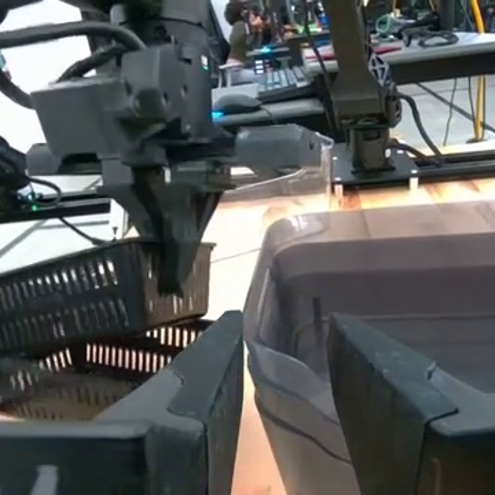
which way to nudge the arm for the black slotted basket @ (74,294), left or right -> Left, as far as I can tell.
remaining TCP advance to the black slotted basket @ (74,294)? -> That'd be 15.5cm.
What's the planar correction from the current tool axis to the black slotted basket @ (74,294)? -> Move 11.9cm left and 6.8cm down.
